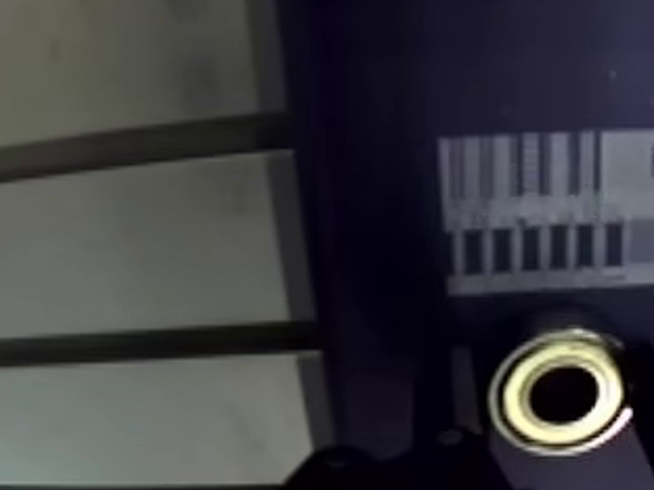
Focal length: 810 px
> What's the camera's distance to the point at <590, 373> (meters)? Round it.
0.17 m, roughly.
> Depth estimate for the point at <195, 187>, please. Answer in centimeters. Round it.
Estimated at 17 cm.
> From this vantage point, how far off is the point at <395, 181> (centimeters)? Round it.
I'd estimate 16 cm.
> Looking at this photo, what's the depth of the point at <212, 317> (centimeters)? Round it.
19 cm or so.
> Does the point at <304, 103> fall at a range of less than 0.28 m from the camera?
yes
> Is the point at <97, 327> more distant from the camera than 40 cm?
no
